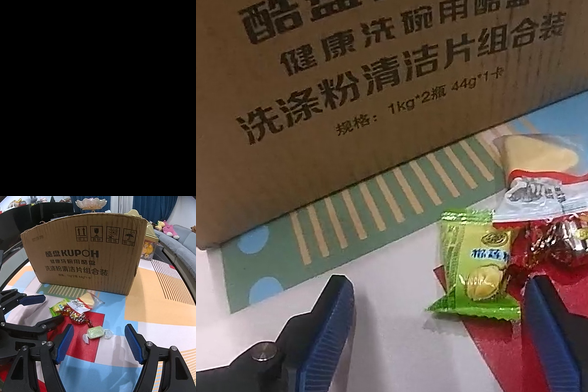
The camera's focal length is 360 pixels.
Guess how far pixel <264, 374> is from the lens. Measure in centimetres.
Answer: 7.2 centimetres
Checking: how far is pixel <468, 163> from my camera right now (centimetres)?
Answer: 16.5 centimetres
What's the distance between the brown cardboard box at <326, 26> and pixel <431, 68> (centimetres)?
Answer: 4.5 centimetres
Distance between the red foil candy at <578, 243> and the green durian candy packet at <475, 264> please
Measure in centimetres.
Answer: 3.8 centimetres
